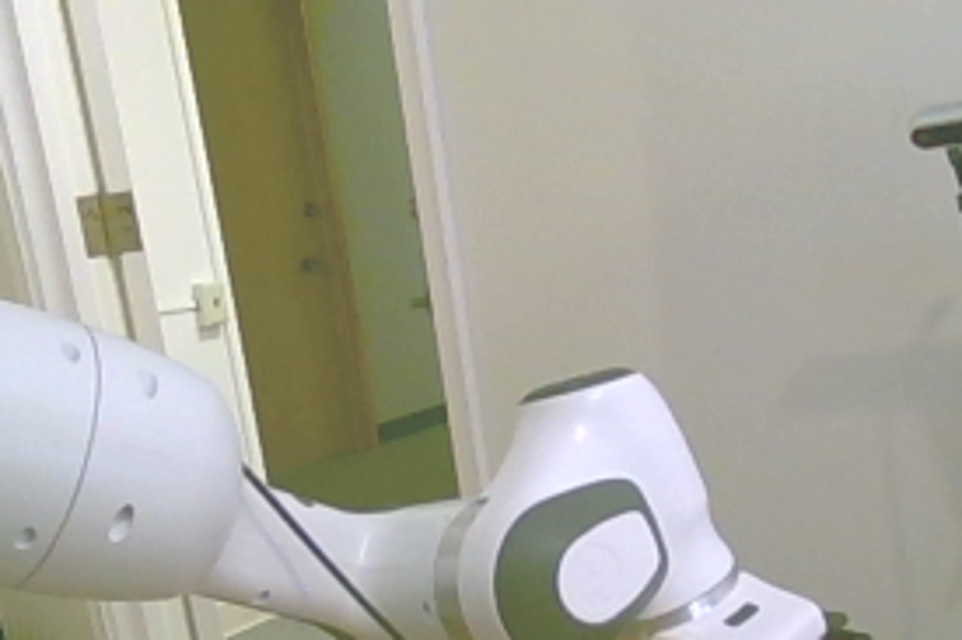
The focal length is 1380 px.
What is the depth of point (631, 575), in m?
0.685
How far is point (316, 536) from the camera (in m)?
0.713
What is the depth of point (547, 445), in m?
0.703
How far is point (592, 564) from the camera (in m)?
0.671
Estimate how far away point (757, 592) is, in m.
0.755
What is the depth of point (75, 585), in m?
0.532
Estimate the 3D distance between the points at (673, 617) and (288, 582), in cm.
20.3
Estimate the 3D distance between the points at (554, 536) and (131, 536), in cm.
21.3
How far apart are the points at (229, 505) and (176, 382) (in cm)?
5.3
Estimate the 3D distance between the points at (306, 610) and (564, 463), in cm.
15.4
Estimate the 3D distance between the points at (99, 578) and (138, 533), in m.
0.026
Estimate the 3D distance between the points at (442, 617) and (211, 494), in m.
0.181
